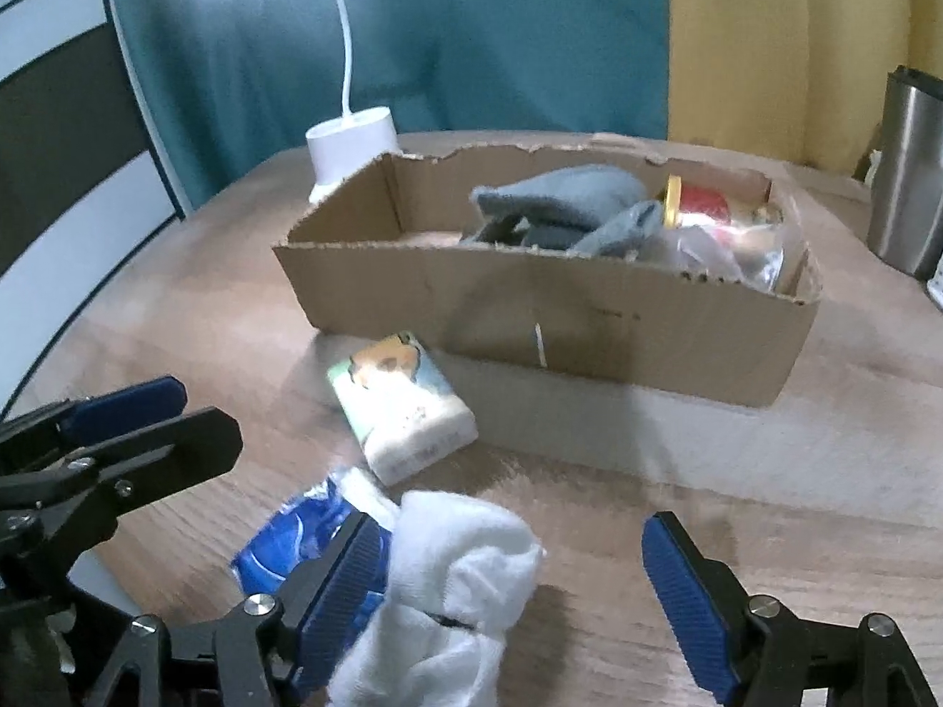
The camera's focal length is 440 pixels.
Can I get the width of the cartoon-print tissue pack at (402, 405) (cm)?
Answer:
4.5 centimeters
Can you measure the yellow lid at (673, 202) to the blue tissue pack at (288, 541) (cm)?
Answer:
22.5 centimeters
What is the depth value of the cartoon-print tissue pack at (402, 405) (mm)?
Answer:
175 millimeters
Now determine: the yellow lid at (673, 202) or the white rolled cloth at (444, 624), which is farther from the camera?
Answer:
The yellow lid
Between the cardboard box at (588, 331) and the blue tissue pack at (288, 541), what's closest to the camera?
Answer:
The blue tissue pack
